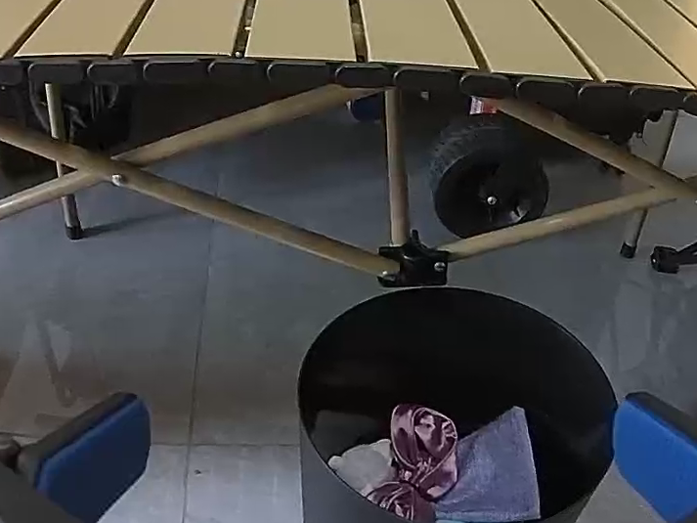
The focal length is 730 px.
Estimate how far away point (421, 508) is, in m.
0.579
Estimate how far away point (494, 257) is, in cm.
104.9
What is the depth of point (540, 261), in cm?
104.9
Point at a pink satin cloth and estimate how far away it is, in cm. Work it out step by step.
Pixel: (423, 438)
Opposite edges: (392, 456), (457, 475)
Size in the image = √((457 − 392)² + (475 − 456)²) = 68 px
True size ≈ 5.7 cm
Depth = focal length × true size ÷ size in the image = 730 × 5.7 ÷ 68 = 61.2 cm
